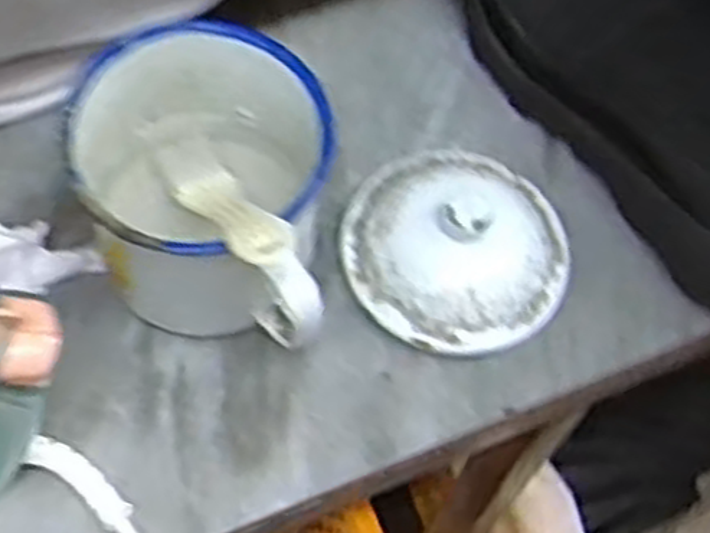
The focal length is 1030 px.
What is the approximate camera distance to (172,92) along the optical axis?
1.519 ft

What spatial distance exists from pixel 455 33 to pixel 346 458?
250mm

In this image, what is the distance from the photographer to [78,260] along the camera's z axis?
18.72 inches

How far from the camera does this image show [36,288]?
1.533 ft

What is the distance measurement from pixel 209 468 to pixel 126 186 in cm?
13.8

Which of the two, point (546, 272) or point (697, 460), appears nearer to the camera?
point (546, 272)

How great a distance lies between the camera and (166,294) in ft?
1.54

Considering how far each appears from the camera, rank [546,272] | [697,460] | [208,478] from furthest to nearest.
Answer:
[697,460], [546,272], [208,478]

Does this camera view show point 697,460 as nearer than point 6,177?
No

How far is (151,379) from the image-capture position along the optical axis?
1.509 feet

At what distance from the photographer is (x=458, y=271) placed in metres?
0.47

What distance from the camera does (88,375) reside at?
1.503ft

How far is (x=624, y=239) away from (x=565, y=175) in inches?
1.93

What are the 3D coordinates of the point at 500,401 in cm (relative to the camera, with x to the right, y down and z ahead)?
(6.5, 6.0, 46.7)

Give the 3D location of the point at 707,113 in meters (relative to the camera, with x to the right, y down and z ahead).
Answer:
(0.167, -0.073, 0.497)

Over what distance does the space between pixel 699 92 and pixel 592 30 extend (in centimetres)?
6.5

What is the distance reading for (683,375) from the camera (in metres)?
1.28

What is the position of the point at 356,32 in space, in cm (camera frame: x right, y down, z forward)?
(0.1, -12.8, 56.4)

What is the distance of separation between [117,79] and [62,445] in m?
0.15

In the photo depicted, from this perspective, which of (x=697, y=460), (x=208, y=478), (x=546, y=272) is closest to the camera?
(x=208, y=478)

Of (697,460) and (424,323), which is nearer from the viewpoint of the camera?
(424,323)

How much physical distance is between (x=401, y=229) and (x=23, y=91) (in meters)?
0.20

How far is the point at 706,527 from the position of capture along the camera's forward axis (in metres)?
1.20
